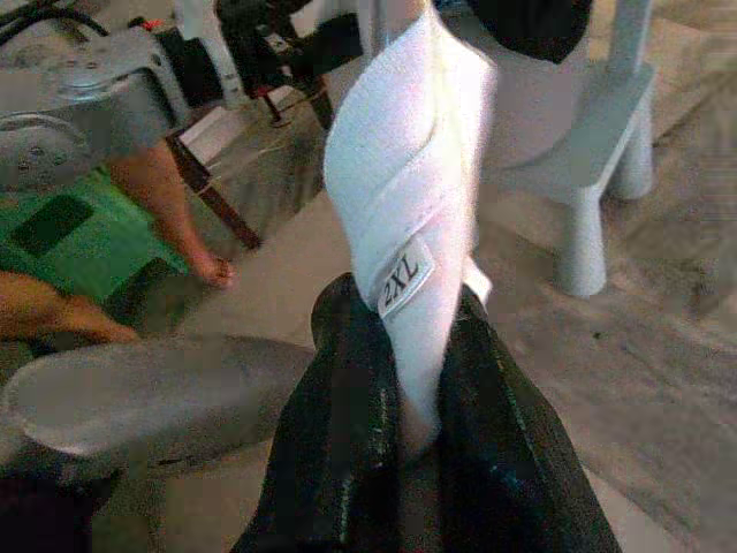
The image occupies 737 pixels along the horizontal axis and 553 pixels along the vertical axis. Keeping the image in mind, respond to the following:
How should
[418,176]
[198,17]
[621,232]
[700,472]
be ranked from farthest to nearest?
1. [621,232]
2. [700,472]
3. [198,17]
4. [418,176]

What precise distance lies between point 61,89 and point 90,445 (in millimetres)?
212

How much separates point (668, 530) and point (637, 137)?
0.618m

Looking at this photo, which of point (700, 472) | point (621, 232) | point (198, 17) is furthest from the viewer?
point (621, 232)

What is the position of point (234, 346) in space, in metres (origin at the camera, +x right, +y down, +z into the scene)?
(-0.113, 0.063, 0.394)

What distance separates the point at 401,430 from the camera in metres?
0.066

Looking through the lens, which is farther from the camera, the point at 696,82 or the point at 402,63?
the point at 696,82

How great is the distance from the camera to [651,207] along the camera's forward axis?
92.2 cm

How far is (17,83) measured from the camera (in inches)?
9.44

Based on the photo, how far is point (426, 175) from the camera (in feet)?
0.219

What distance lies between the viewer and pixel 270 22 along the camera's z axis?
268mm

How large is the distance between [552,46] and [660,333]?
56.2 centimetres

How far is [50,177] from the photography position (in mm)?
261

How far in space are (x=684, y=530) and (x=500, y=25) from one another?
0.708 meters

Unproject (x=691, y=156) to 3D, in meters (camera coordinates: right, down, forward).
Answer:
(0.663, -0.237, 0.951)

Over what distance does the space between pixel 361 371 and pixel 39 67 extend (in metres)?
0.283

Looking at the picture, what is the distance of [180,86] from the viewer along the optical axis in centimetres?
26.9

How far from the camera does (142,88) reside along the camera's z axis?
0.830ft

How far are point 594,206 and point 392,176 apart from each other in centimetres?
69.9

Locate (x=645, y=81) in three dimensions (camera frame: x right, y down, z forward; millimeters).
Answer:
(444, -306, 743)

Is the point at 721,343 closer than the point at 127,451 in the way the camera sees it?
No

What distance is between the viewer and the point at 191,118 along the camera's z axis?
284 millimetres

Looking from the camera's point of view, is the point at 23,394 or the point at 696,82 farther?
the point at 696,82
